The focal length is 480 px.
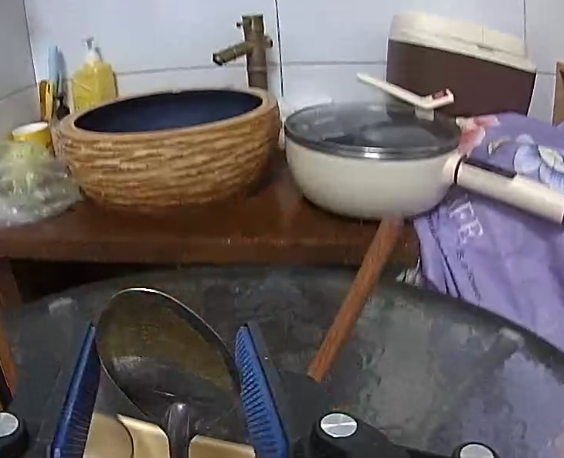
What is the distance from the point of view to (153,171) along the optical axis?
658mm

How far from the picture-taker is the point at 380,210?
67.4cm

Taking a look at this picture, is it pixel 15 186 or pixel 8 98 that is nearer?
pixel 15 186

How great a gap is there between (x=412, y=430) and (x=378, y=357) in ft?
0.323

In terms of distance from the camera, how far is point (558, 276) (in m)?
0.576

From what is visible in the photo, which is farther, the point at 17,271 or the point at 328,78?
the point at 328,78

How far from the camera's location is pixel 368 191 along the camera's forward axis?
65.1cm

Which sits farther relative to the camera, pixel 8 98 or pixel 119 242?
pixel 8 98

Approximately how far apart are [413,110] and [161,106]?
50.4 centimetres

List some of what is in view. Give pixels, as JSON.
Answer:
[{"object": "large metal spoon", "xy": [166, 369]}, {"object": "round dark glass worktop", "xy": [515, 408]}]

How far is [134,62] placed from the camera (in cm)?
99.5

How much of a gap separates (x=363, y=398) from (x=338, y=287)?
18.0 centimetres

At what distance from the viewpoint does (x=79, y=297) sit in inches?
21.24

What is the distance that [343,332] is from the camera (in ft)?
0.536

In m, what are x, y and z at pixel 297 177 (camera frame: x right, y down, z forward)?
(0.025, -0.078, 0.724)

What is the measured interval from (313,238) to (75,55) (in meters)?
0.737

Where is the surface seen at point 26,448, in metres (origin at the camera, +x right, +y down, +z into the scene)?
(-0.040, 0.038, 0.065)

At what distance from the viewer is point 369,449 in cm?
7.2
